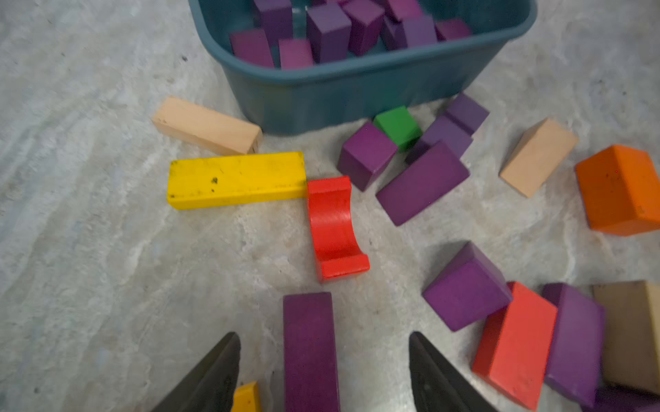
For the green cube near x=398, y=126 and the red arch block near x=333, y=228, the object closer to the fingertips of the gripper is the red arch block.
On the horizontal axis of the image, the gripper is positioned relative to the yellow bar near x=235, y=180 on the right.
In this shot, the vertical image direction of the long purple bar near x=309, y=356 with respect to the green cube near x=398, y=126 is down.
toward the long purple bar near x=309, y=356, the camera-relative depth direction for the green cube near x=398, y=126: closer
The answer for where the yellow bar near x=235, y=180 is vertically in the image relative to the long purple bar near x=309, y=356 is up.
